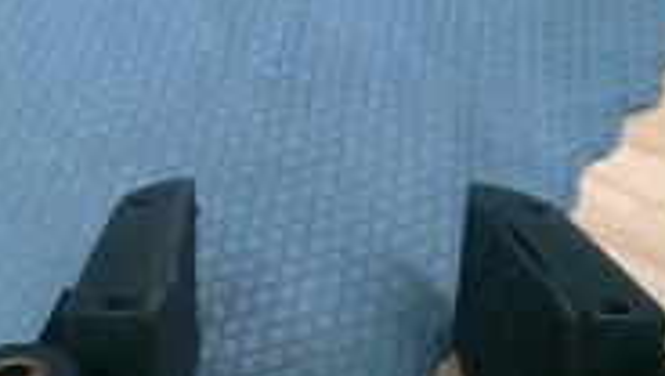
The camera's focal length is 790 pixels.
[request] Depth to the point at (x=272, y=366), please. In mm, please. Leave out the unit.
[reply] 107
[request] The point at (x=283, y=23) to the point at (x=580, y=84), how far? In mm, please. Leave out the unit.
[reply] 52
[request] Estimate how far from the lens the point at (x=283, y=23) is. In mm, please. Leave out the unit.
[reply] 142
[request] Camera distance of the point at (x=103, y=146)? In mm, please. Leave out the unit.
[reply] 124
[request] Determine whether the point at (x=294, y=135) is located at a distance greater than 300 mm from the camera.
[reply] no
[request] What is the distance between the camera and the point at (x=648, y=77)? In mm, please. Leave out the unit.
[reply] 140
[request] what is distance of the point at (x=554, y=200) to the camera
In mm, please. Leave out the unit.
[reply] 125
